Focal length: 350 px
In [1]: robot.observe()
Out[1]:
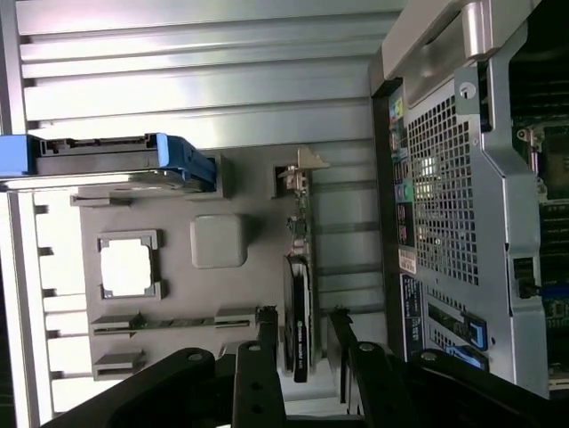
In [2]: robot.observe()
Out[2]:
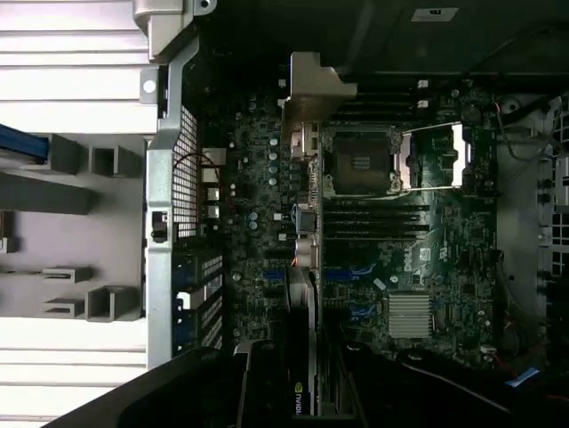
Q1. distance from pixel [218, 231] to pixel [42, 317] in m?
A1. Around 0.224 m.

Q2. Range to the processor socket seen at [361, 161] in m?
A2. Around 0.365 m.

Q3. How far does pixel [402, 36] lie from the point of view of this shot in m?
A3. Around 0.292 m.

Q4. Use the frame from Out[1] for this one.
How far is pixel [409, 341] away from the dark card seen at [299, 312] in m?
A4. Around 0.132 m.

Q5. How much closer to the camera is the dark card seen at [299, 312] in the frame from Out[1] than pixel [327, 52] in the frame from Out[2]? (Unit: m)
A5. 0.073 m.

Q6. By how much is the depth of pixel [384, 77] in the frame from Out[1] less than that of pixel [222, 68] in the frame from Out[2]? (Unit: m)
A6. 0.047 m.

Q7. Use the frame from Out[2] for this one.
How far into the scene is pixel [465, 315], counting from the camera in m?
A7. Around 0.362 m.

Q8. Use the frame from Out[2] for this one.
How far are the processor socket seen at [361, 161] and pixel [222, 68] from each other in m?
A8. Around 0.164 m.

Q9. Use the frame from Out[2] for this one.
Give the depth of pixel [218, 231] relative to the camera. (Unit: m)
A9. Around 0.366 m.

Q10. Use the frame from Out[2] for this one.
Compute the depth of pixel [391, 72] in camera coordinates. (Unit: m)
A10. Around 0.361 m.

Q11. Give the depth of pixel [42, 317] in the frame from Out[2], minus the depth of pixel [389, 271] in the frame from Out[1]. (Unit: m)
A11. 0.067 m.

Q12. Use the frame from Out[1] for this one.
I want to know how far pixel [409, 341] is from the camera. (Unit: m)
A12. Around 0.320 m.

